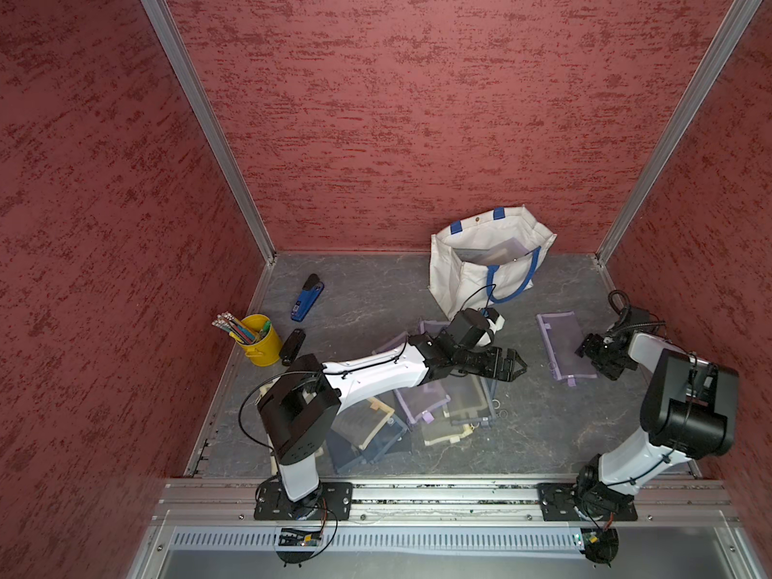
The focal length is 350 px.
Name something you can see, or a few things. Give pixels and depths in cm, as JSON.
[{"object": "dark blue mesh pouch", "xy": [345, 456], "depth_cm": 80.3}, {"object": "aluminium front rail", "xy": [448, 504], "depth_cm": 76.3}, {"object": "blue stapler", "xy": [313, 286], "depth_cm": 111.4}, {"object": "yellow pencil cup", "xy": [266, 351], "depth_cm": 90.3}, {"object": "coloured pencils bundle", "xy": [233, 326], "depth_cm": 85.3}]
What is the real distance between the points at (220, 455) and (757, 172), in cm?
130.9
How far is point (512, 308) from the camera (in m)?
1.083
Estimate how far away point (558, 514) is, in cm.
74.0
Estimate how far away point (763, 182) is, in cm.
68.9
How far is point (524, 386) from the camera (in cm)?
93.2
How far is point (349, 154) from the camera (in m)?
0.969
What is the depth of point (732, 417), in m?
0.471
